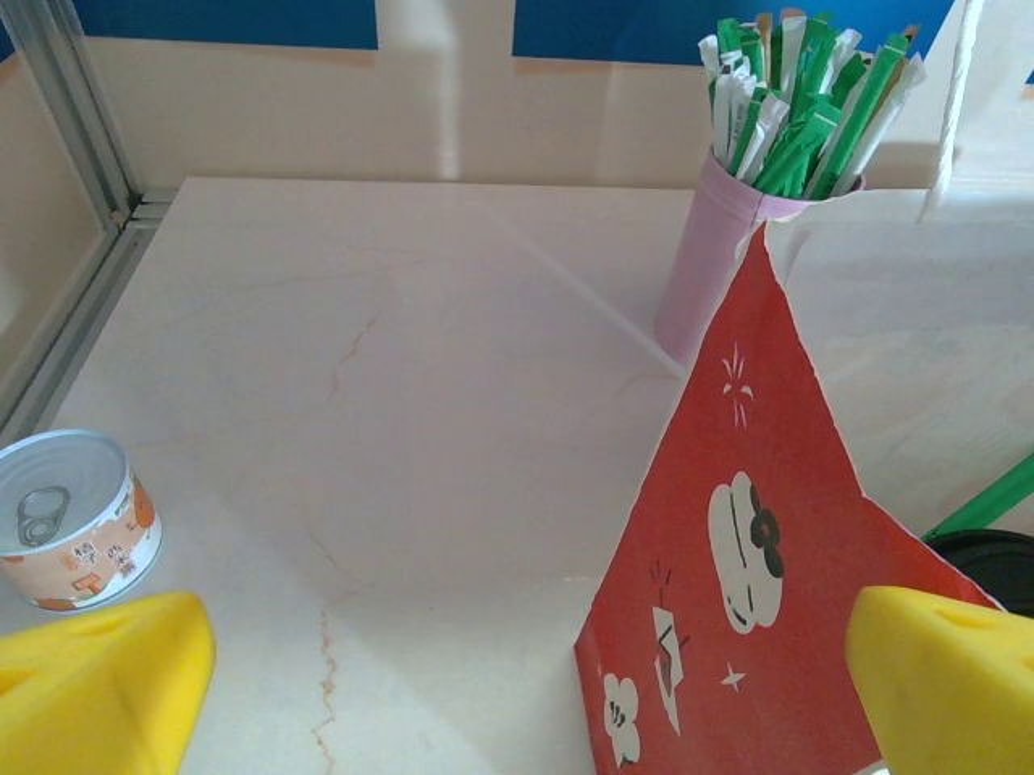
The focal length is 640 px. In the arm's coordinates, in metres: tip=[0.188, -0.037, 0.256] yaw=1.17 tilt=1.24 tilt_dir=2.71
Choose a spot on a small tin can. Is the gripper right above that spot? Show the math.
Small tin can: pixel (81, 525)
Where the gripper would land: below the image
Offset right in the image ≈ -0.196 m
Offset up in the image ≈ 0.125 m
Image right, in the arm's axes = (cos(yaw), sin(yaw)) = (cos(1.17), sin(1.17)) = (0.390, 0.921)
Image up, in the arm's axes = (-sin(yaw), cos(yaw)) = (-0.921, 0.390)
Move = offset right × image right + offset up × image up = -0.196 × (0.390, 0.921) + 0.125 × (-0.921, 0.390) = (-0.192, -0.132) m
Target = tip + move = (0.188, -0.037) + (-0.192, -0.132) = (-0.004, -0.169) m
Length of the move = √((-0.192)² + (-0.132)²) = 0.233 m
Lined up (within 0.02 m)? 0.233 ≥ 0.02, so no
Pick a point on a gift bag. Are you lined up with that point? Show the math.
Gift bag: pixel (713, 666)
Where the gripper would land: below the image
Offset right in the image ≈ 0.059 m
Offset up in the image ≈ 0.026 m
Image right, in the arm's axes = (cos(yaw), sin(yaw)) = (cos(1.17), sin(1.17)) = (0.390, 0.921)
Image up, in the arm's axes = (-sin(yaw), cos(yaw)) = (-0.921, 0.390)
Move = offset right × image right + offset up × image up = 0.059 × (0.390, 0.921) + 0.026 × (-0.921, 0.390) = (-0.001, 0.064) m
Target = tip + move = (0.188, -0.037) + (-0.001, 0.064) = (0.187, 0.027) m
Length of the move = √((-0.001)² + 0.064²) = 0.064 m
Lined up (within 0.02 m)? 0.064 ≥ 0.02, so no
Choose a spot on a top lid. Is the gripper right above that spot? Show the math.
Top lid: pixel (62, 477)
Where the gripper would land: below the image
Offset right in the image ≈ -0.219 m
Offset up in the image ≈ 0.153 m
Image right, in the arm's axes = (cos(yaw), sin(yaw)) = (cos(1.17), sin(1.17)) = (0.390, 0.921)
Image up, in the arm's axes = (-sin(yaw), cos(yaw)) = (-0.921, 0.390)
Move = offset right × image right + offset up × image up = -0.219 × (0.390, 0.921) + 0.153 × (-0.921, 0.390) = (-0.226, -0.142) m
Target = tip + move = (0.188, -0.037) + (-0.226, -0.142) = (-0.038, -0.179) m
Length of the move = √((-0.226)² + (-0.142)²) = 0.267 m
Lined up (within 0.02 m)? 0.267 ≥ 0.02, so no
